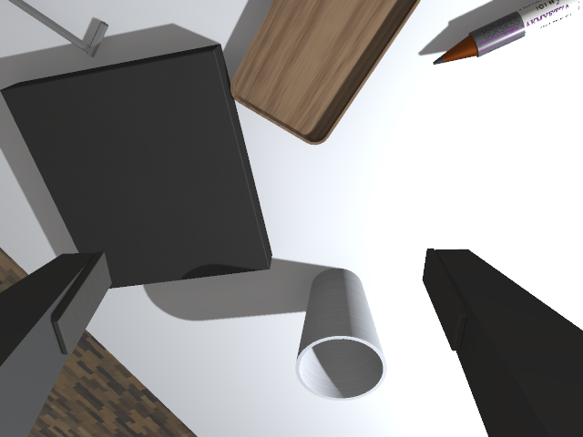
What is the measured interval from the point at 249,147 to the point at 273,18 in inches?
4.00

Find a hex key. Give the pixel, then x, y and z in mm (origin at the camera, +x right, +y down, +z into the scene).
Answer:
[64,32], at (-168, -138, 343)

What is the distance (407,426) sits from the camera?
0.547 m

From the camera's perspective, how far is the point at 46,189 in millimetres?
416

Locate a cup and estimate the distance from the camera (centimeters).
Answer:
(340, 357), 41.3 centimeters

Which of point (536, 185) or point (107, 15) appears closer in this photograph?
point (107, 15)

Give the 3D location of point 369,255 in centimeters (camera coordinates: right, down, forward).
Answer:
(7.3, 3.4, 43.1)

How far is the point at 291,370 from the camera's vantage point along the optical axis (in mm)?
512

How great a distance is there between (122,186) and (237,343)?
0.701 feet

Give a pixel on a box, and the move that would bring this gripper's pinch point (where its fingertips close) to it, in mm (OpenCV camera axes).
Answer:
(148, 166), offset (-109, -52, 268)

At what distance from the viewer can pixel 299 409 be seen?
54.2 cm

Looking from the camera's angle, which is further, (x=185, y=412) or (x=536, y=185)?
(x=185, y=412)

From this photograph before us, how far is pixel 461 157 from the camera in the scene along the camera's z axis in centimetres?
38.0

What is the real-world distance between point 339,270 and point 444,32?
22.0 centimetres

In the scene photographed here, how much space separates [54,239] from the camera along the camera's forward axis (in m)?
0.442

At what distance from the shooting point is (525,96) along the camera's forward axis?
1.159 ft

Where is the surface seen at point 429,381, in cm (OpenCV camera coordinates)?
(15.2, 18.0, 50.9)

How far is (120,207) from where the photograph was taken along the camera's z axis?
390 millimetres

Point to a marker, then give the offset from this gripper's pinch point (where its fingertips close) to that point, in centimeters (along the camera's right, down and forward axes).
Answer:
(511, 28), offset (15.5, -13.9, 21.1)

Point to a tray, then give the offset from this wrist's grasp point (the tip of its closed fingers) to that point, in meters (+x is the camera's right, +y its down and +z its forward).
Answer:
(315,60), offset (0.024, -0.128, 0.243)

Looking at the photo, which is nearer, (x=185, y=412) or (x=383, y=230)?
(x=383, y=230)

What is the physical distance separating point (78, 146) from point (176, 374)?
28.6cm
